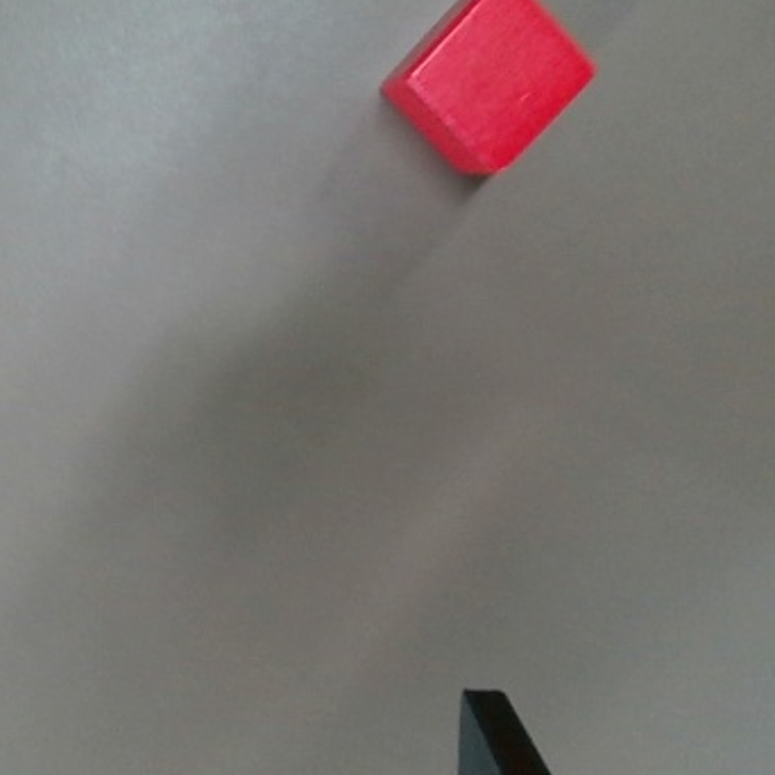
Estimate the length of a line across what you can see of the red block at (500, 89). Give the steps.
Actual size ~ 5.2 cm
Opposite edges: (436, 25), (542, 131)
Size in pixels = sqrt((542 - 436)**2 + (131 - 25)**2) = 150 px
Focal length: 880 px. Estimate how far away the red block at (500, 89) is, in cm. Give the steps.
Depth = focal length * actual size / size in pixels = 880 * 5.2 / 150 = 30.5 cm
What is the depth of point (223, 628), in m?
0.390
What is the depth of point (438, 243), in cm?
35.9
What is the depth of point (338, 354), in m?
0.366
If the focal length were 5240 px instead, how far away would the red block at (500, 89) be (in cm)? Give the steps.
Depth = focal length * actual size / size in pixels = 5240 * 5.2 / 150 = 181.7 cm
